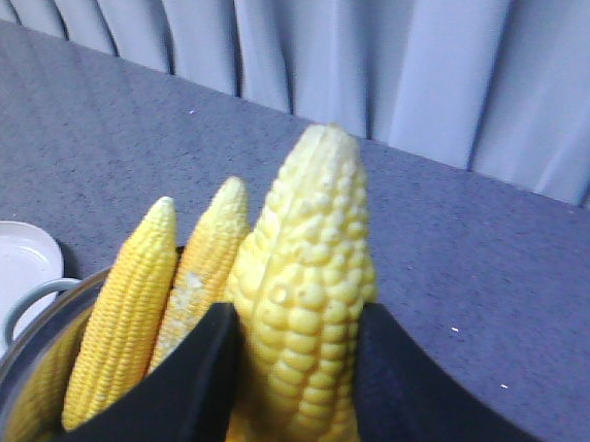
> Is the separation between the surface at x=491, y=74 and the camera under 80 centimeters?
Yes
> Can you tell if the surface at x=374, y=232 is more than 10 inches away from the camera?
Yes
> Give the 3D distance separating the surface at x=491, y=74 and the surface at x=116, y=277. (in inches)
15.5
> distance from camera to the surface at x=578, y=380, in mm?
440
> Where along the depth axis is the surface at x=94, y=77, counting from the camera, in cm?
81.2
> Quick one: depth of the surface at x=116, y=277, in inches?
13.6
